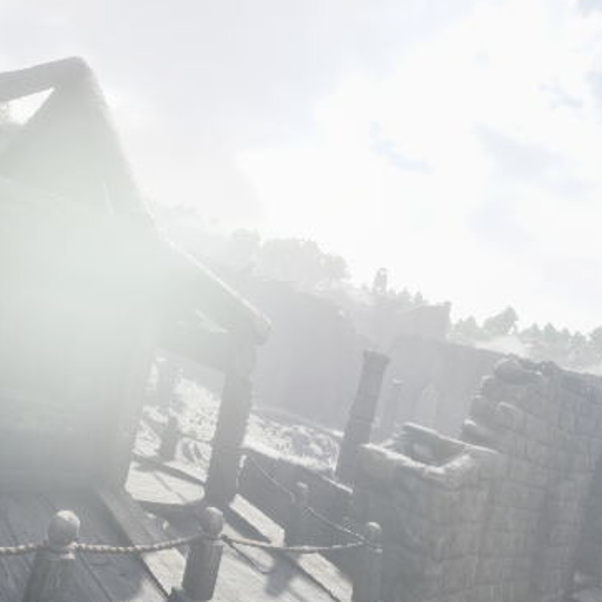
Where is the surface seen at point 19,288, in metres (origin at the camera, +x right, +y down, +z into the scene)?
(-2.89, -0.13, 5.17)

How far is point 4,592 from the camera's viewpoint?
399 cm

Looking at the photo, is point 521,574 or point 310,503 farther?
point 521,574

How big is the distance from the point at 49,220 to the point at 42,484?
2810mm

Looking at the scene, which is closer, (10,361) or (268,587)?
(268,587)

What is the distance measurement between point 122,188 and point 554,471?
35.2 feet

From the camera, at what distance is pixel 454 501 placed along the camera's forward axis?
315 inches

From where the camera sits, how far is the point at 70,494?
236 inches

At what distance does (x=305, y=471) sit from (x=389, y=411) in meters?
18.5

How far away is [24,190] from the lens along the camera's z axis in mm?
5177

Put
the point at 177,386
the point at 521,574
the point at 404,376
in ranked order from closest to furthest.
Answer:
the point at 521,574 → the point at 177,386 → the point at 404,376

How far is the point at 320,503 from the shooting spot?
9237mm

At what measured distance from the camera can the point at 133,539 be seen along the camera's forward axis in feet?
17.9

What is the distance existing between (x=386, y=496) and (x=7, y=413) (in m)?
5.28

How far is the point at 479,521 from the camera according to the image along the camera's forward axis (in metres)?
8.65

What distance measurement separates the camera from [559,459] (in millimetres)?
12684

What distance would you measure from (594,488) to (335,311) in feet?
61.8

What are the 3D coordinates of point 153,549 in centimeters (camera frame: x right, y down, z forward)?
(-118, 189, 440)

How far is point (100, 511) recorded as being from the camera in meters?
5.89

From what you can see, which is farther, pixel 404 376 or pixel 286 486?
pixel 404 376

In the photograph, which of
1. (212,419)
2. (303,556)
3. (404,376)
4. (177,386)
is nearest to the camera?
(303,556)

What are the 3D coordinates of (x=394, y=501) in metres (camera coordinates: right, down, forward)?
(1.22, 2.68, 8.16)

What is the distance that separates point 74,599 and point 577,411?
11839 millimetres
